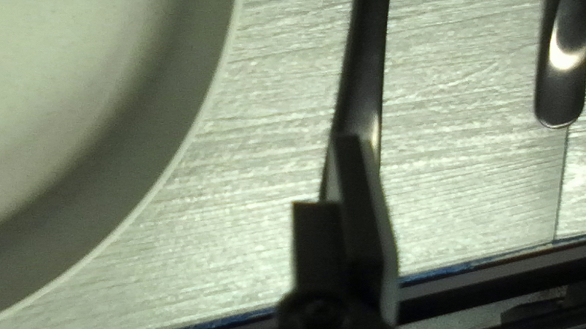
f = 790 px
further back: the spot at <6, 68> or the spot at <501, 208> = spot at <501, 208>
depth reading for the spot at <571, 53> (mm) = 281
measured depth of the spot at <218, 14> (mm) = 215
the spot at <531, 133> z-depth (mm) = 293
